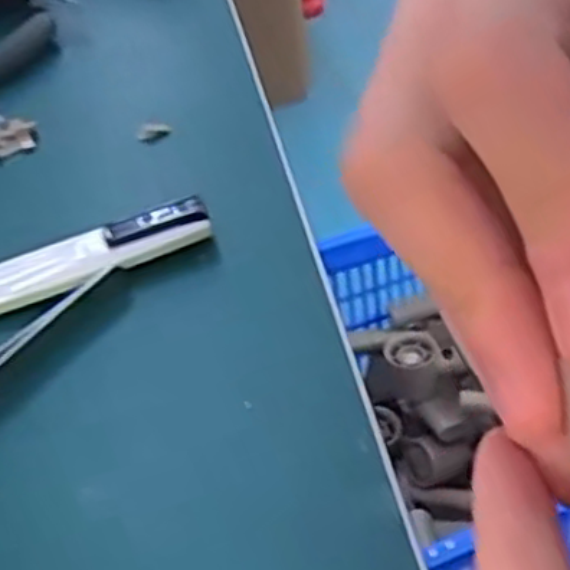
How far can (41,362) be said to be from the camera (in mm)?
267

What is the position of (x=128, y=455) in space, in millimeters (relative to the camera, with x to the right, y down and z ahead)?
(-41, 46, 253)

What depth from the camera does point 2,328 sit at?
0.947 feet

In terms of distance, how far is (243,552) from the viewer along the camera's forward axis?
9.02 inches

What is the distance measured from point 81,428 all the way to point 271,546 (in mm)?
63

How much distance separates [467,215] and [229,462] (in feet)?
0.43

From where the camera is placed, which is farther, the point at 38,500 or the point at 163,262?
the point at 163,262

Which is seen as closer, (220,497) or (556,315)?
(556,315)

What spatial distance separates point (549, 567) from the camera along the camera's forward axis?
0.440ft

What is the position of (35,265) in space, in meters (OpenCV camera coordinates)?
(-0.074, -0.005, 0.293)

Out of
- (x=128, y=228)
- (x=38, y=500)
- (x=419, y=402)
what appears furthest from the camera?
(x=419, y=402)

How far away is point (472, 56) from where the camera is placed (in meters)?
0.13

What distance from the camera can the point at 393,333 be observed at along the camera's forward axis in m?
1.00

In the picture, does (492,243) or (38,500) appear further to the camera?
(38,500)

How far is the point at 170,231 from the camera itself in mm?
298

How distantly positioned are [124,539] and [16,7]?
295 mm

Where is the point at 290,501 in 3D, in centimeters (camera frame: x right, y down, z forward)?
(0.2, 5.6, 23.9)

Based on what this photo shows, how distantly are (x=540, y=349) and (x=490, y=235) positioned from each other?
0.064ft

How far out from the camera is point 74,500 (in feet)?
0.79

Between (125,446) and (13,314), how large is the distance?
6.1 centimetres

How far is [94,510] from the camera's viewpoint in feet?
0.78

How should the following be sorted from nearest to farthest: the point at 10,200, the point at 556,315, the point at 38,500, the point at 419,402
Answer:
the point at 556,315, the point at 38,500, the point at 10,200, the point at 419,402
